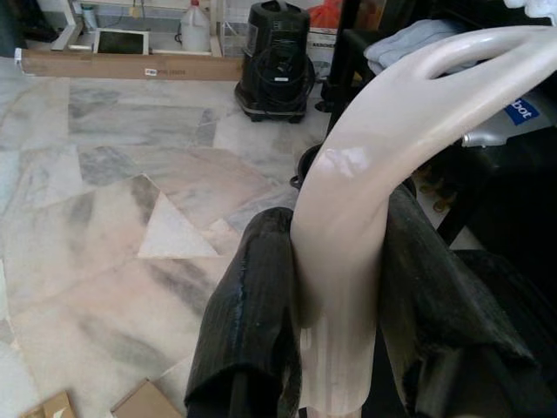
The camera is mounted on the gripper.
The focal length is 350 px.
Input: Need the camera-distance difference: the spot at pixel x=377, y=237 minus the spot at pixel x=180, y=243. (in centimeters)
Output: Approximately -86.7 cm.
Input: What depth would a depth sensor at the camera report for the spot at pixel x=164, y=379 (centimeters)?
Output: About 70.4 cm.
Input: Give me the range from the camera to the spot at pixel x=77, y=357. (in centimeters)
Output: Estimated at 71.4 cm.
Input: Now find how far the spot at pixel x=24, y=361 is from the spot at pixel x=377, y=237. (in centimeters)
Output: Around 87.2 cm, point to point.
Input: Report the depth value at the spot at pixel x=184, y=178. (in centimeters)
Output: I'd estimate 112.0 cm.
